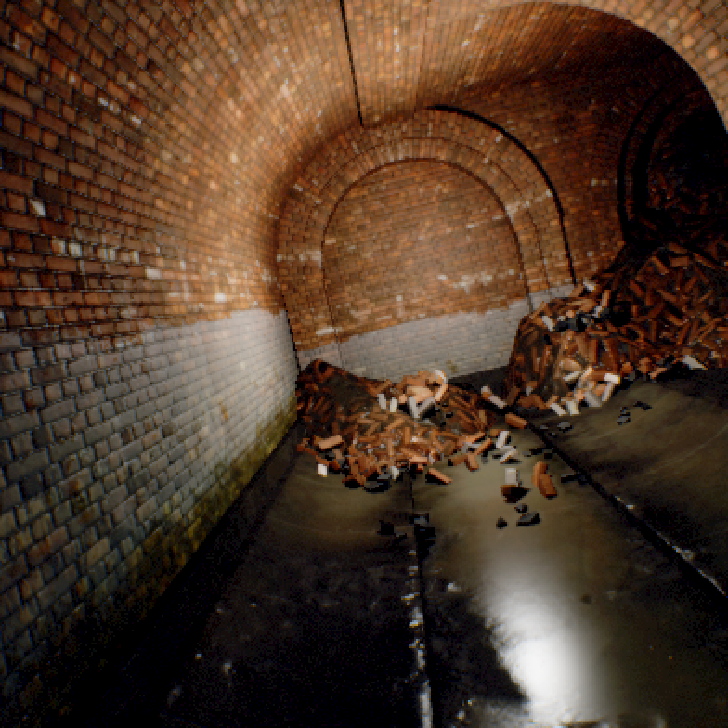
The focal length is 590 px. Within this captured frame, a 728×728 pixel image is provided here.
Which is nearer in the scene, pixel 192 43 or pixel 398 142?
pixel 192 43

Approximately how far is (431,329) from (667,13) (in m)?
5.96

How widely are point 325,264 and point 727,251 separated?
18.9ft

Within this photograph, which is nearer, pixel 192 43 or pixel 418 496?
pixel 192 43

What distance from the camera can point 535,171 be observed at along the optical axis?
9019 millimetres

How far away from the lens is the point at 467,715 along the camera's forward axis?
10.1ft

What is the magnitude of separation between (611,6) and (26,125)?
455 centimetres

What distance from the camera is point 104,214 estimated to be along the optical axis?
12.1 feet

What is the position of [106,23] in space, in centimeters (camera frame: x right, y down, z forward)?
(-145, -193, 327)

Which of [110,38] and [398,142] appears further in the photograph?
[398,142]

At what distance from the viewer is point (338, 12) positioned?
5.43 metres

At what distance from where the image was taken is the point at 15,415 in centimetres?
260

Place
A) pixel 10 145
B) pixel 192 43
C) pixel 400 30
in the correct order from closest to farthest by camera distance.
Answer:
pixel 10 145 < pixel 192 43 < pixel 400 30

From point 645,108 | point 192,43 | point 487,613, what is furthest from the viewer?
point 645,108

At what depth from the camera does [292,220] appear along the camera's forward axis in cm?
927

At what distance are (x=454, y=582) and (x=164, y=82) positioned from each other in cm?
416

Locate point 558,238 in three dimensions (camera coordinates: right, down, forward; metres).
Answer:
(3.03, -1.97, 9.16)

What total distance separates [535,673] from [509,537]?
66.8 inches

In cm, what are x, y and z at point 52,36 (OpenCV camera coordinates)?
(-156, -165, 291)

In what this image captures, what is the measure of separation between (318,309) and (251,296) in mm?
2343

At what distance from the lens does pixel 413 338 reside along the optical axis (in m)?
9.88

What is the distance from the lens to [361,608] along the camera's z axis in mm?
4053

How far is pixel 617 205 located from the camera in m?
9.05
